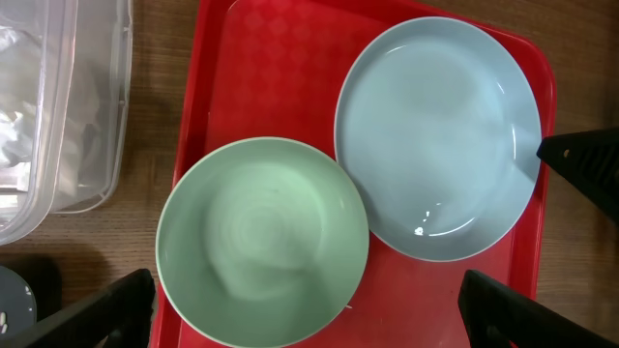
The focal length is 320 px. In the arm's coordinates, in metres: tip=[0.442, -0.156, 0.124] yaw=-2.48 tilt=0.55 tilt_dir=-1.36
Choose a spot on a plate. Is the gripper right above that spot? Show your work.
Plate: pixel (439, 133)
Going straight down, the gripper lands at: (261, 228)
Error right in the picture: about 0.146 m
Error up in the picture: about 0.074 m
Picture right, in the arm's axes = (cos(yaw), sin(yaw)) = (cos(-2.48), sin(-2.48)) = (-0.789, -0.614)
Picture up, in the arm's axes = (-sin(yaw), cos(yaw)) = (0.614, -0.789)
Move = error right * picture right + error up * picture up = 0.146 * (-0.789, -0.614) + 0.074 * (0.614, -0.789) = (-0.070, -0.148) m
New position = tip + move = (0.442, -0.156) + (-0.070, -0.148) = (0.372, -0.304) m
Distance to move = sqrt((-0.070)^2 + (-0.148)^2) = 0.164 m
Lined up (within 0.02 m)? 0.164 >= 0.02, so no
